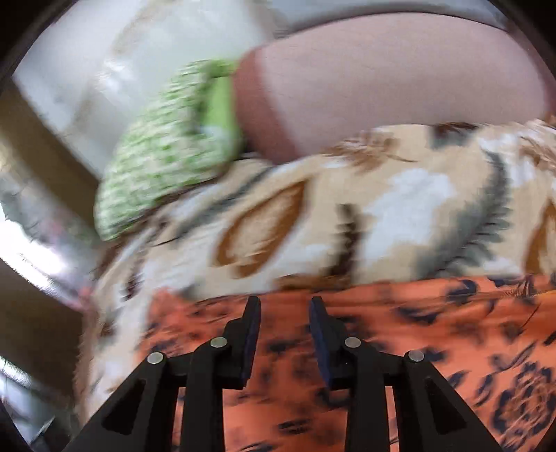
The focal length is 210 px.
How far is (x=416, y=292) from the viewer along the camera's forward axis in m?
0.133

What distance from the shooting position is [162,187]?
1.108 feet

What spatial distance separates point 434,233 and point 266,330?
0.179 m

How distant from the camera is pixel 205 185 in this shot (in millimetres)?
355

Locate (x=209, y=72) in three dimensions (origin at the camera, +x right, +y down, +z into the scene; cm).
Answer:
(-17.4, -41.6, 36.7)

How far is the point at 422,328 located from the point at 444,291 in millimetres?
39

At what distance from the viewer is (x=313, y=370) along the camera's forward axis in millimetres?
136

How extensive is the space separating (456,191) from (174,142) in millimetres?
402

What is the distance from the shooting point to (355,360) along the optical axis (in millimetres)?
70

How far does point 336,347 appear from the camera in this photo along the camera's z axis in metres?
0.079

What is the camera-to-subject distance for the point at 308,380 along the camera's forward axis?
13.2 cm

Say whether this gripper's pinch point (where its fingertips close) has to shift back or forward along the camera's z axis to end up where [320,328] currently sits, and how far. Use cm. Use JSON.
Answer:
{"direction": "back", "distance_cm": 3.7}

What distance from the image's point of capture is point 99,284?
0.356 m

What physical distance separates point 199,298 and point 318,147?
302 millimetres

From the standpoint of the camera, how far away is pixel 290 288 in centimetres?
19.6

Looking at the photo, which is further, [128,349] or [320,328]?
[128,349]

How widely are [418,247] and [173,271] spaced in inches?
12.91

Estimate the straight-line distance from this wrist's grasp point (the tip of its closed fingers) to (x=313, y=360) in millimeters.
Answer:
55

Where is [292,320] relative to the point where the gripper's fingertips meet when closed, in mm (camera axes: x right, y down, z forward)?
(8, 24, 36)

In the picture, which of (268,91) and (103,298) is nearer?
(268,91)

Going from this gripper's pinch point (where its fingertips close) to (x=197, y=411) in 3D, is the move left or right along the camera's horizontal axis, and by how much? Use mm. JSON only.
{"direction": "left", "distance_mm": 26}

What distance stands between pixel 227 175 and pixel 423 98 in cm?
37.0

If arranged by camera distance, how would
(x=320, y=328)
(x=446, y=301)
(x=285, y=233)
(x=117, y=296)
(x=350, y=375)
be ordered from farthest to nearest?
1. (x=117, y=296)
2. (x=285, y=233)
3. (x=446, y=301)
4. (x=320, y=328)
5. (x=350, y=375)

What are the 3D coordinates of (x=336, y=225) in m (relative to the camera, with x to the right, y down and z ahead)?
(0.059, -0.022, 0.227)

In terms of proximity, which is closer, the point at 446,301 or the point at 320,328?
the point at 320,328

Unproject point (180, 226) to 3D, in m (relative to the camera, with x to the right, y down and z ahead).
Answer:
(-0.180, -0.032, 0.348)

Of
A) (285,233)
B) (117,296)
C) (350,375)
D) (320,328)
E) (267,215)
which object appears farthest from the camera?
(117,296)
